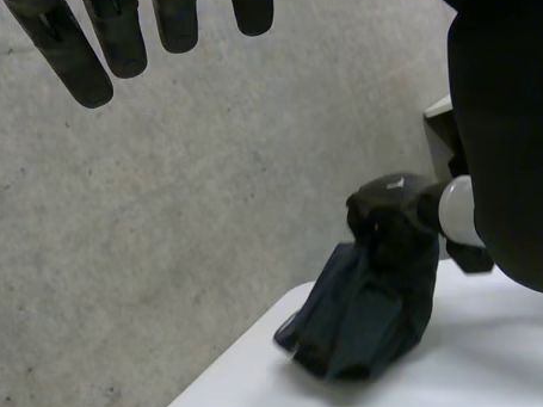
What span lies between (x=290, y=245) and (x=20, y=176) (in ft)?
1.760

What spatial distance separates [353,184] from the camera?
119.7 centimetres

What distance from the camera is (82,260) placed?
657 mm

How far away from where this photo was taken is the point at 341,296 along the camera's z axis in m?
0.567

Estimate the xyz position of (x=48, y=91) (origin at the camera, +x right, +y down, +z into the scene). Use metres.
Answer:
(-0.317, -0.159, 0.663)

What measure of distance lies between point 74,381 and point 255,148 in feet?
1.765

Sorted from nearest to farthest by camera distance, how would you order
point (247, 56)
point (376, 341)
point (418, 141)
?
point (376, 341), point (247, 56), point (418, 141)

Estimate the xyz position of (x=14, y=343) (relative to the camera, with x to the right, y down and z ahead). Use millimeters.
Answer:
(-322, 175, 576)

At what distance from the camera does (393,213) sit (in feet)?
1.780

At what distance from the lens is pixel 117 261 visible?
2.283ft

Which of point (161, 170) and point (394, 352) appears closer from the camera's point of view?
point (394, 352)

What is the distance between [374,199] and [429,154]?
1.077 metres

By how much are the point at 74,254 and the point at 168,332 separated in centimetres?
19.5

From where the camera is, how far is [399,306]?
21.45 inches

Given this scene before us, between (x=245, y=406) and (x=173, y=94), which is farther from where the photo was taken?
(x=173, y=94)

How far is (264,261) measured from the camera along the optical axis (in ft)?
3.012

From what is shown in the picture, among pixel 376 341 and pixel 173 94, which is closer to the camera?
pixel 376 341

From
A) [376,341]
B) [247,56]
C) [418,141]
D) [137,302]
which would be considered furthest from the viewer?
[418,141]

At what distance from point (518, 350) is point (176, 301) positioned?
49.4 centimetres

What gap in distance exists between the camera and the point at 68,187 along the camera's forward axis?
2.166 feet

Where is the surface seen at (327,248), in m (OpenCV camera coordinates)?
(0.128, 0.104, 1.073)

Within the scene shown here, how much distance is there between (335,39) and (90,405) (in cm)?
102.8

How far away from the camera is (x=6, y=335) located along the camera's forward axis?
0.571 meters
